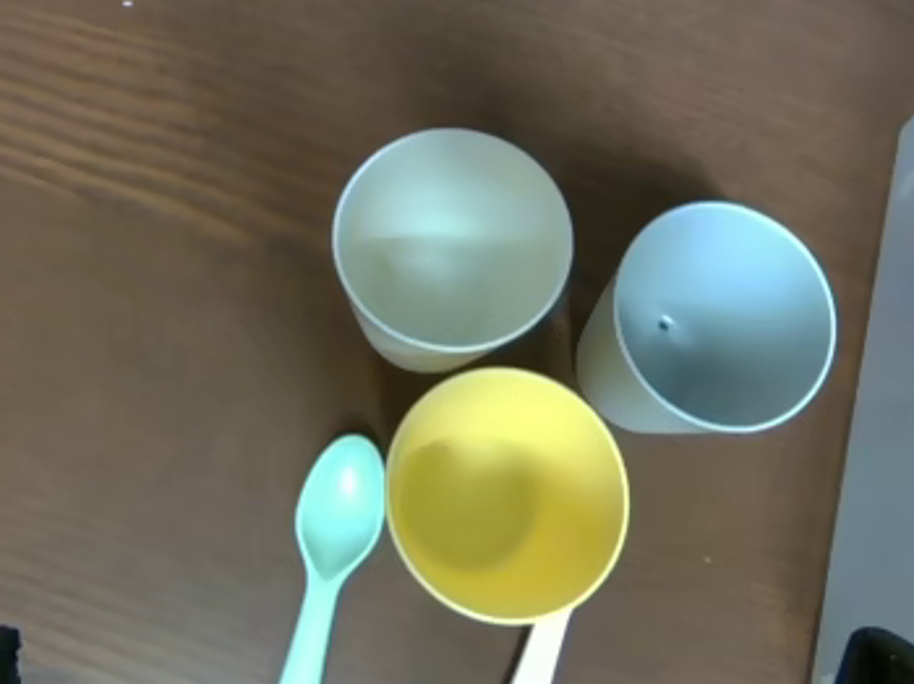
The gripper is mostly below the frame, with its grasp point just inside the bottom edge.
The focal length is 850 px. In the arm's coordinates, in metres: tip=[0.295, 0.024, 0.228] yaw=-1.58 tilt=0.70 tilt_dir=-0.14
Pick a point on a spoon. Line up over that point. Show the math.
Spoon: pixel (343, 499)
Spot straight below the gripper: (342, 603)
Offset right in the picture: about -0.001 m
Offset up in the picture: about 0.039 m
Picture right, in the arm's axes = (cos(yaw), sin(yaw)) = (cos(-1.58), sin(-1.58)) = (-0.009, -1.000)
Picture up, in the arm's axes = (-sin(yaw), cos(yaw)) = (1.000, -0.009)
Move = offset right * picture right + offset up * picture up = -0.001 * (-0.009, -1.000) + 0.039 * (1.000, -0.009) = (0.039, 0.001) m
Target = tip + move = (0.295, 0.024) + (0.039, 0.001) = (0.334, 0.025) m
Length of the move = sqrt(0.039^2 + 0.001^2) = 0.039 m
Lined up before moving (within 0.02 m)? 0.039 >= 0.02, so no
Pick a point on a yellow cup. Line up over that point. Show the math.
Yellow cup: pixel (505, 466)
Spot straight below the gripper: (342, 603)
Offset right in the picture: about 0.063 m
Offset up in the picture: about 0.053 m
Picture right, in the arm's axes = (cos(yaw), sin(yaw)) = (cos(-1.58), sin(-1.58)) = (-0.009, -1.000)
Picture up, in the arm's axes = (-sin(yaw), cos(yaw)) = (1.000, -0.009)
Move = offset right * picture right + offset up * picture up = 0.063 * (-0.009, -1.000) + 0.053 * (1.000, -0.009) = (0.052, -0.063) m
Target = tip + move = (0.295, 0.024) + (0.052, -0.063) = (0.347, -0.039) m
Length of the move = sqrt(0.052^2 + (-0.063)^2) = 0.082 m
Lined up before moving (within 0.02 m)? 0.082 >= 0.02, so no
